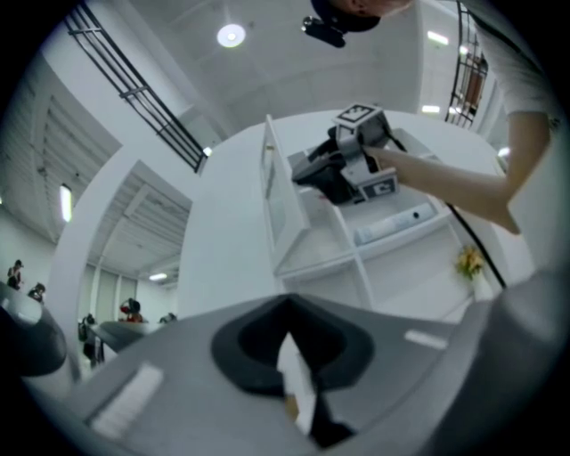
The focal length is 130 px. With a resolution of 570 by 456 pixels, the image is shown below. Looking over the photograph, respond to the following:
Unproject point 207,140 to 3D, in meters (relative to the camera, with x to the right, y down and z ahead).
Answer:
(-2.162, -2.416, 2.966)

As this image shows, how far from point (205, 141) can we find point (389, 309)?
4594mm

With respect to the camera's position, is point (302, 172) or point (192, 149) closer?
point (302, 172)

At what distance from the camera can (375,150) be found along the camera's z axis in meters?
0.16

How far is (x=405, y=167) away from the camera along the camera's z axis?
141 millimetres

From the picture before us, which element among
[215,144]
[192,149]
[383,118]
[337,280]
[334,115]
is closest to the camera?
[383,118]

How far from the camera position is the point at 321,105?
131.57 inches

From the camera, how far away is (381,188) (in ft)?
0.53

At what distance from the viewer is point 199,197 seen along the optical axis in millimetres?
1395

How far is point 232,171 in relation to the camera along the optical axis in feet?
4.51

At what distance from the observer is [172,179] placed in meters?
1.19

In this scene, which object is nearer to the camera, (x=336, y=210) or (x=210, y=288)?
(x=336, y=210)

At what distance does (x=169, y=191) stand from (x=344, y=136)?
1.80m

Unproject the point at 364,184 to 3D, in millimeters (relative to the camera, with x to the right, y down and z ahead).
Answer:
(105, -60, 163)

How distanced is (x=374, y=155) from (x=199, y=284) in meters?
1.16

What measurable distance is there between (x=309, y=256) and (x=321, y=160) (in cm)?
54.8

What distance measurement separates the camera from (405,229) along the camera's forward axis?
375 mm
